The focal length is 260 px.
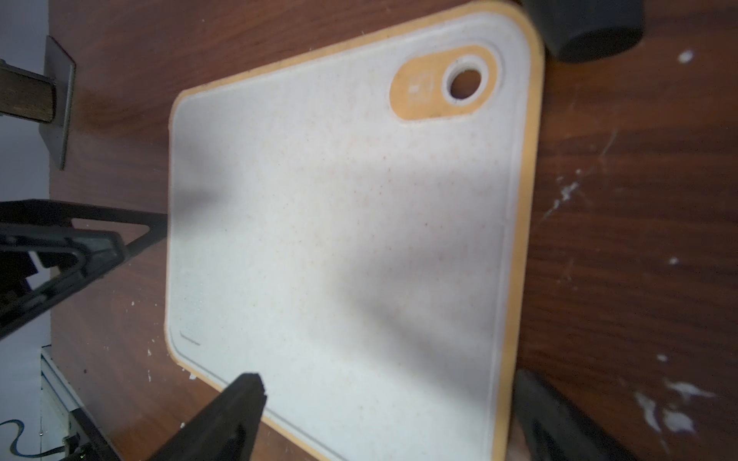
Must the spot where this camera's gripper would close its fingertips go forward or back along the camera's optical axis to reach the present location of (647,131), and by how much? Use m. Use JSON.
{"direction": "back", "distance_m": 0.017}

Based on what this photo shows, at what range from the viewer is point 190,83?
0.668ft

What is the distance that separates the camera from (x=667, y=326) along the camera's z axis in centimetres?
7.6

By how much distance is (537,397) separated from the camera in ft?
0.247

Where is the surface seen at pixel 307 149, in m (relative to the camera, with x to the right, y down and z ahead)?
(-0.038, -0.042, 0.142)

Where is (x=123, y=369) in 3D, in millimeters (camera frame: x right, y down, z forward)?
(-266, 136, 272)

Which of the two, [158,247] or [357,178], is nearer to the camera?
[357,178]

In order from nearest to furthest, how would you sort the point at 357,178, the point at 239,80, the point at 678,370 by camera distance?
the point at 678,370 < the point at 357,178 < the point at 239,80

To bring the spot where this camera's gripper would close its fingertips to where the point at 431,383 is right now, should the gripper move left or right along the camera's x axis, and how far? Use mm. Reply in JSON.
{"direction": "right", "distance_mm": 23}

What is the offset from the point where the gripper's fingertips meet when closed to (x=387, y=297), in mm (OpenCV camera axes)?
(5, -22, 24)

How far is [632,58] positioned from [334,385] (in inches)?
6.66

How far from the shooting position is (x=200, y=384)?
20.0cm

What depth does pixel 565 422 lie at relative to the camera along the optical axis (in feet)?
0.211

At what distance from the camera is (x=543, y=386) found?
7.7 centimetres

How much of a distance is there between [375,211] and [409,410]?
84mm

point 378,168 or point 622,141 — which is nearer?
point 622,141

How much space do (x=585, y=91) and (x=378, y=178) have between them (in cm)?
7.9

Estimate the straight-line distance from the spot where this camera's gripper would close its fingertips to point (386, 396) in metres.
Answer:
0.032

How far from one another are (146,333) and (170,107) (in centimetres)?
19.5

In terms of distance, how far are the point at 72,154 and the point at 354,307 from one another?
47.6 cm

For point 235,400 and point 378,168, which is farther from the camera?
point 378,168

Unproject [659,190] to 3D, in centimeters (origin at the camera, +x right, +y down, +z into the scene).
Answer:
(8.4, -1.1, 7.7)

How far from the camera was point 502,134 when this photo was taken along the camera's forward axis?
0.096m

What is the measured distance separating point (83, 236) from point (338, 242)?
139 millimetres

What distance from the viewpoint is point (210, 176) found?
18.7 cm

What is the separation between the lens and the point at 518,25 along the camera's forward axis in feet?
0.304

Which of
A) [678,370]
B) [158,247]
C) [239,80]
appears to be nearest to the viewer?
[678,370]
